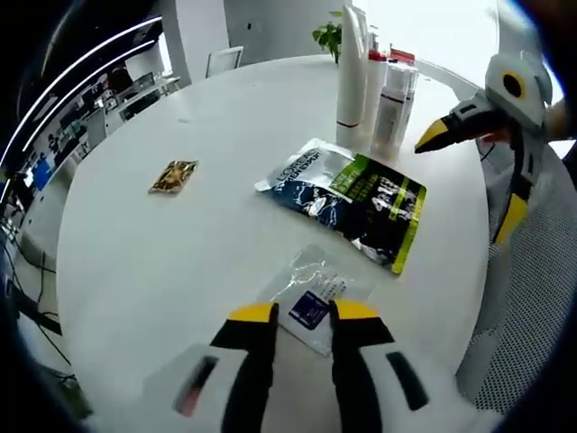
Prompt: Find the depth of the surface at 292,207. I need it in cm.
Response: 17.6 cm from the camera.

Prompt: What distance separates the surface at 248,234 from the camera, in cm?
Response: Somewhere near 16.5 cm.

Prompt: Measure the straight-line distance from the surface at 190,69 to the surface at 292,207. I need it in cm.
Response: I'd say 283.3 cm.

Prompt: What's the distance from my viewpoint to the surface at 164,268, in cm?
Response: The surface at 164,268 sits about 14.6 cm away.

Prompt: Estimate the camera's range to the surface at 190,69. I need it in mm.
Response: 1703 mm from the camera.

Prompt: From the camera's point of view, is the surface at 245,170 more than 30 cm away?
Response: nope

